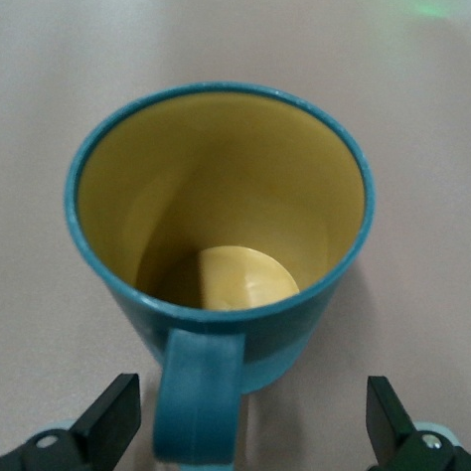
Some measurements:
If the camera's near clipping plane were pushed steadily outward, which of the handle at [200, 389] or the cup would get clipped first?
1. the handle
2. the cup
1.
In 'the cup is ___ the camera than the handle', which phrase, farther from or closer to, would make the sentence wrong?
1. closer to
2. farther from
1.
